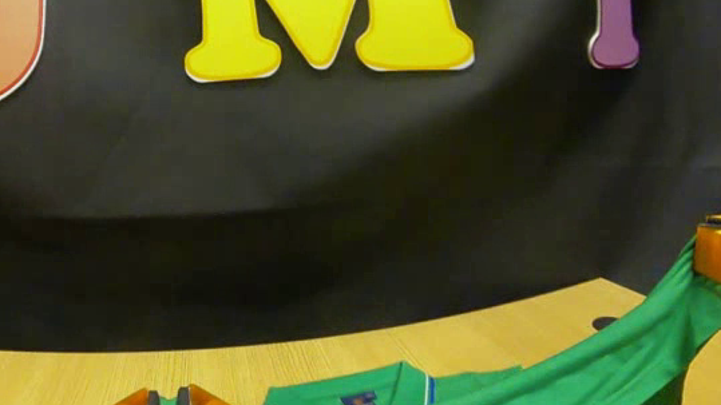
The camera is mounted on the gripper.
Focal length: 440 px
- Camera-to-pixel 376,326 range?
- Around 55.6 centimeters.
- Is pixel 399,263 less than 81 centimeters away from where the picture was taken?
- Yes.
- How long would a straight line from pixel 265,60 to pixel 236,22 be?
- Around 6.1 centimeters.
